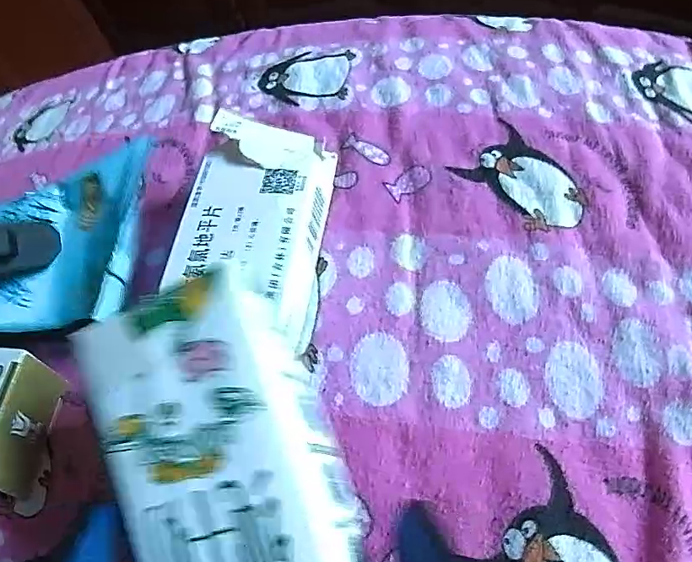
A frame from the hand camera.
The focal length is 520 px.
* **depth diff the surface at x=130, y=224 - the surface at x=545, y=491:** 53mm.
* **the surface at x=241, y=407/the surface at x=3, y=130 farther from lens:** The surface at x=3, y=130.
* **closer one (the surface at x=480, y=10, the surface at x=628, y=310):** The surface at x=628, y=310.
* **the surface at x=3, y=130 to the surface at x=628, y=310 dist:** 400mm.
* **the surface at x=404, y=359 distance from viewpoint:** 158mm.
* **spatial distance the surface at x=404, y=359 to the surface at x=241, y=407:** 70mm.
